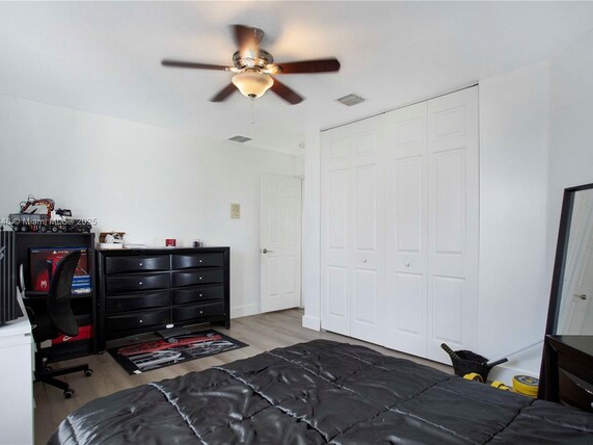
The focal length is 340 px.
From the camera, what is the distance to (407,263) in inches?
137

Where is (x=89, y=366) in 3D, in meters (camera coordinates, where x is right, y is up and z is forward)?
(-1.96, -1.36, 3.17)

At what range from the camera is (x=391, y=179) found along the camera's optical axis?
12.0ft

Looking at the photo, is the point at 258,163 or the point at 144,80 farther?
the point at 258,163

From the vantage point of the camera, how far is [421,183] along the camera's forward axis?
3403mm

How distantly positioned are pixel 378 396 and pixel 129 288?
3.20 m

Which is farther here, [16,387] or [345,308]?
[345,308]

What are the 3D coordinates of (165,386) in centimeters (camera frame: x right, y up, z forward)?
(-52, -65, 134)

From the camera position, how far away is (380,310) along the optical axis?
3.74 meters

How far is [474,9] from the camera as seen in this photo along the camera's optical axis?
201 centimetres

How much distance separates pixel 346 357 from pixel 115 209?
3.40 m

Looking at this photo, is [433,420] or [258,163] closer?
[433,420]

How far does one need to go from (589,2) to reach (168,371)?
13.3ft

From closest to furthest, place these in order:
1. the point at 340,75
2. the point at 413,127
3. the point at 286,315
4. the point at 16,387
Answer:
1. the point at 16,387
2. the point at 340,75
3. the point at 413,127
4. the point at 286,315

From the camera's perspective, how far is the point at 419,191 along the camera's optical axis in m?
3.42

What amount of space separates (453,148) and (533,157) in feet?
2.17

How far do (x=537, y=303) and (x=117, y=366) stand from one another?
370cm

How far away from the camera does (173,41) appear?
7.74ft

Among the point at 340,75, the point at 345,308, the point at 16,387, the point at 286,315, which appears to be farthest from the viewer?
the point at 286,315

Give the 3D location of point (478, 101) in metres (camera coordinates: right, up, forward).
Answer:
(1.63, 1.09, 3.01)

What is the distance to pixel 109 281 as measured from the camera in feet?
11.6

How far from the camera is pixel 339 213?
4188mm

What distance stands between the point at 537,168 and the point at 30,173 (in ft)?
15.5
